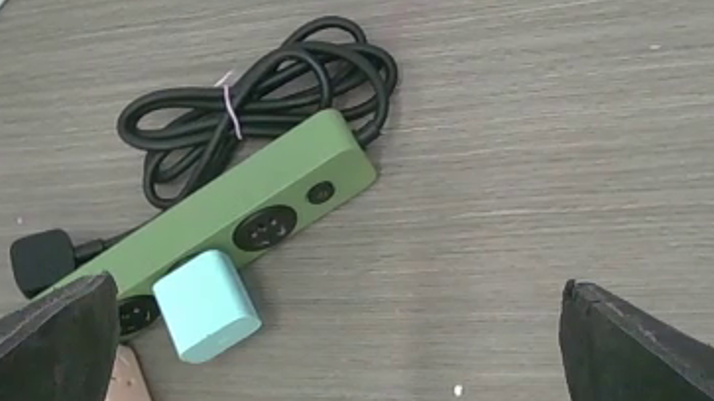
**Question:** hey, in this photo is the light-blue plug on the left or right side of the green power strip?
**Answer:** left

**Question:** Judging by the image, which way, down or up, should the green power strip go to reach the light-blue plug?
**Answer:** down

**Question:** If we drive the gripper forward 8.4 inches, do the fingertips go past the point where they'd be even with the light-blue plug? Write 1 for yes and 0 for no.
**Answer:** 1

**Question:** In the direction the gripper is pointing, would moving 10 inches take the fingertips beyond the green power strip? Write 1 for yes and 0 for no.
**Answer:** 1

